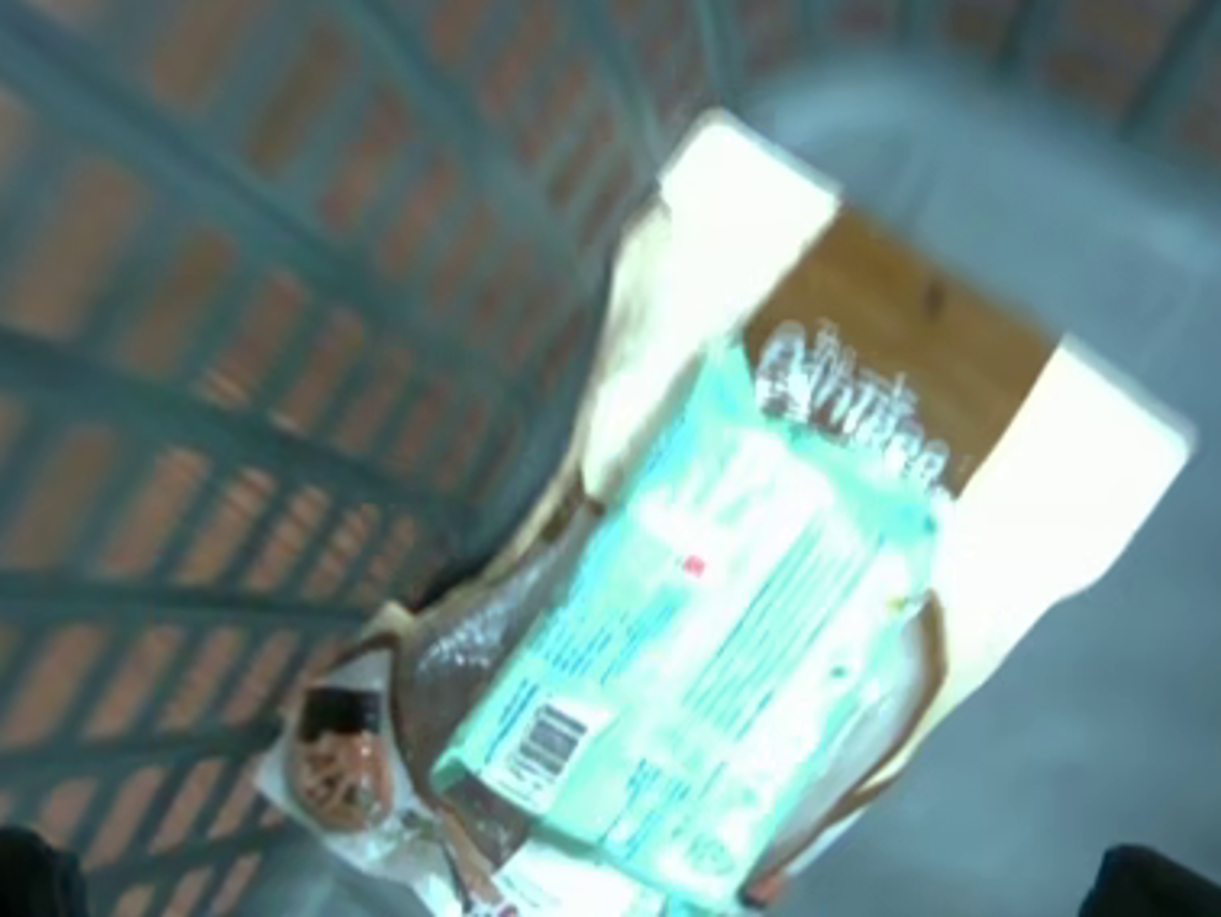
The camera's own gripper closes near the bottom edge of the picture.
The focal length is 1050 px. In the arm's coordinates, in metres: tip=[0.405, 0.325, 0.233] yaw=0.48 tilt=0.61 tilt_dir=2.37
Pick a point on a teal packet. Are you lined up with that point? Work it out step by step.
Teal packet: pixel (650, 731)
Spot straight below the gripper: (707, 740)
Offset right in the image ≈ -0.014 m
Offset up in the image ≈ 0.002 m
Image right, in the arm's axes = (cos(yaw), sin(yaw)) = (cos(0.48), sin(0.48)) = (0.887, 0.462)
Image up, in the arm's axes = (-sin(yaw), cos(yaw)) = (-0.462, 0.887)
Move = offset right × image right + offset up × image up = -0.014 × (0.887, 0.462) + 0.002 × (-0.462, 0.887) = (-0.013, -0.005) m
Target = tip + move = (0.405, 0.325) + (-0.013, -0.005) = (0.392, 0.320) m
Length of the move = √((-0.013)² + (-0.005)²) = 0.014 m
Lined up (within 0.02 m)? 0.014 < 0.02, so yes
